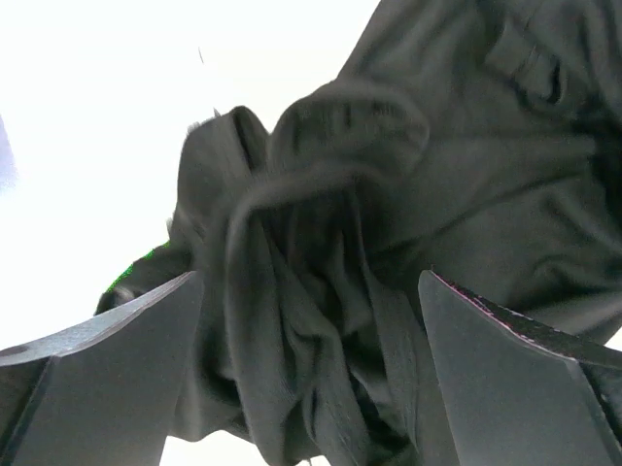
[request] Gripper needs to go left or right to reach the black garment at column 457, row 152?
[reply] right
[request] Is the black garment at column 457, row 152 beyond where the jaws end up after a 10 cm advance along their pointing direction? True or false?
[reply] false
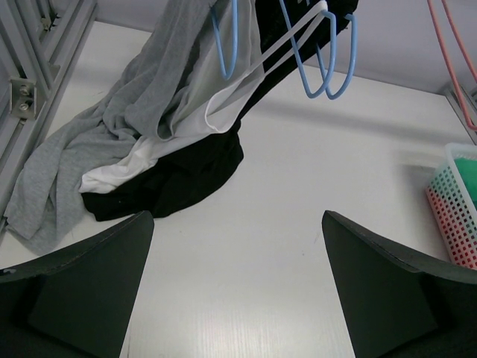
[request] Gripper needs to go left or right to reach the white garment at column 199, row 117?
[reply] left
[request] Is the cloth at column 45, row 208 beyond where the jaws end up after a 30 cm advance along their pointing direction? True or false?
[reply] false
